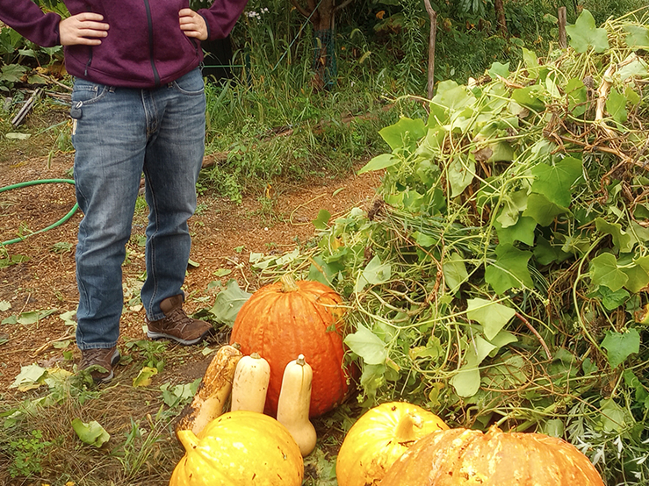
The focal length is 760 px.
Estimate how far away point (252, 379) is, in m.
2.459
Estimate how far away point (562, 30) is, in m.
3.521
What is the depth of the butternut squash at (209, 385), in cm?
245.7
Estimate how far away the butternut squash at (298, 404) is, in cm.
246.3
